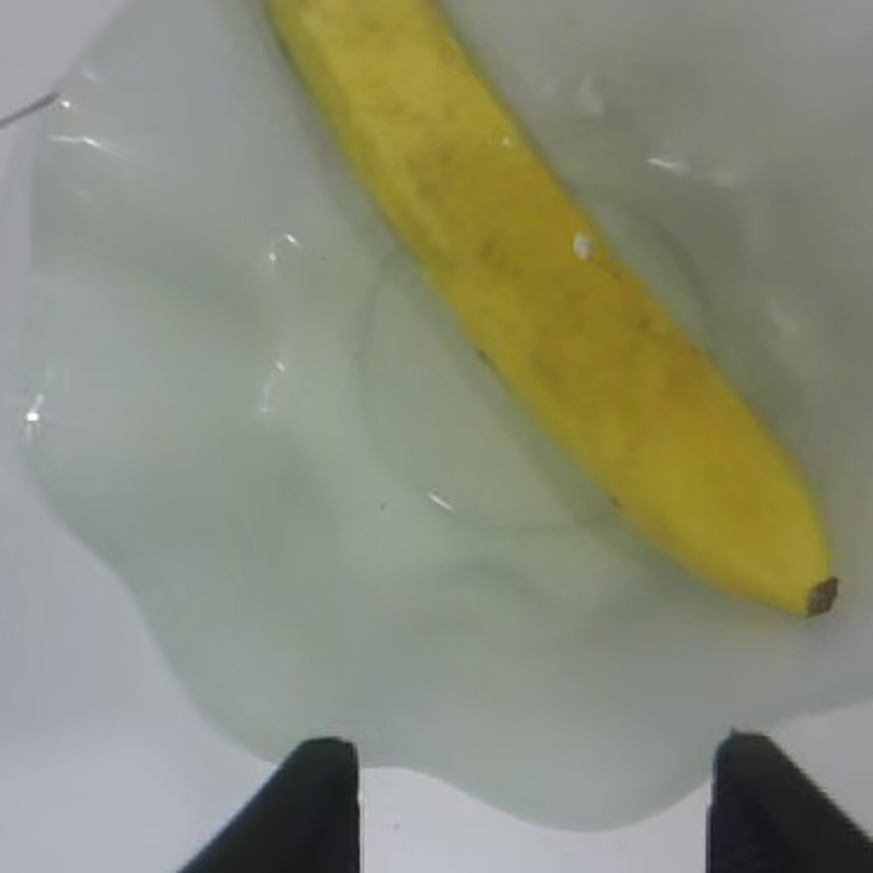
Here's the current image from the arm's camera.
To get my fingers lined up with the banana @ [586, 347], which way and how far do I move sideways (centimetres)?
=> Right by 1.3 cm
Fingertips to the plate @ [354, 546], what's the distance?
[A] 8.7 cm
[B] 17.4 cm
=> B
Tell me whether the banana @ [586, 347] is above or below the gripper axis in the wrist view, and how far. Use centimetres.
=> Up by 1.8 cm
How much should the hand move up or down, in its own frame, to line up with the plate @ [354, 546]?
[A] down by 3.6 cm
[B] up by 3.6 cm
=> A
